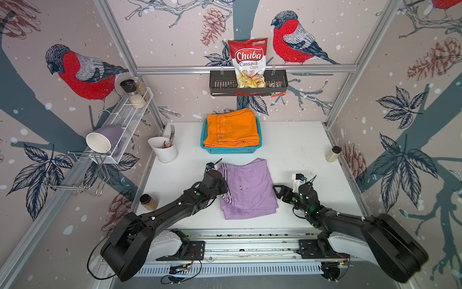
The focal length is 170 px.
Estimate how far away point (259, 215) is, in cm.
83.9
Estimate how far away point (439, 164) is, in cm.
59.6
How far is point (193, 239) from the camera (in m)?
0.815
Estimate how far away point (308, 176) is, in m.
0.979
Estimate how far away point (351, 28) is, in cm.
82.6
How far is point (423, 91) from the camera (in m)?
0.632
